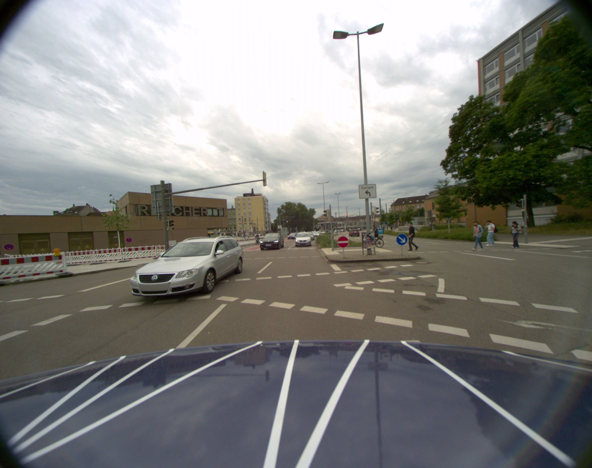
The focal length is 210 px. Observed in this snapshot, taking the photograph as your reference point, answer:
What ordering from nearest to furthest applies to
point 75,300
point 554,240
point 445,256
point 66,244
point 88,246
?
point 75,300, point 445,256, point 554,240, point 66,244, point 88,246

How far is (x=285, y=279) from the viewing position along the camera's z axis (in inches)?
292

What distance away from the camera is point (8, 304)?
589cm

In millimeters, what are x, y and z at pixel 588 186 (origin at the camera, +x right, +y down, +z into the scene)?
(22648, -3898, 16159)

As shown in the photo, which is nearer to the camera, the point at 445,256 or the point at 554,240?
the point at 445,256

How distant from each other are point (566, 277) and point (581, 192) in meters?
18.6

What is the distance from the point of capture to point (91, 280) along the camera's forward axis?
934 centimetres

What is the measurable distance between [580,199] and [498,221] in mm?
21926

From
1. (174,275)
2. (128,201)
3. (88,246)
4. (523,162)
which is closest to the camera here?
(174,275)

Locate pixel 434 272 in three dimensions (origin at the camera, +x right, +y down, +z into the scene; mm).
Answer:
(5107, 1329, 7705)

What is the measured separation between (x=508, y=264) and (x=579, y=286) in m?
3.61

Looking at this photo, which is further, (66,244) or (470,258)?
(66,244)

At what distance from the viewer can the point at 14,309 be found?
541 cm

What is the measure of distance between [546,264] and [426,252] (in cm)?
557

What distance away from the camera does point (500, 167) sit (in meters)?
19.4

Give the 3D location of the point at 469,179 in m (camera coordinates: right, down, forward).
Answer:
(22.39, -7.36, 27.06)

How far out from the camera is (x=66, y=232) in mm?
21109

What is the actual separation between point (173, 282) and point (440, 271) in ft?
28.3

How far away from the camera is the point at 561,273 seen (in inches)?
269

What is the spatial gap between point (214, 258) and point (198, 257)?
60.2 inches

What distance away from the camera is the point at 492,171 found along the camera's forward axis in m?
20.2

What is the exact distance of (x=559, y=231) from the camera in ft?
64.0
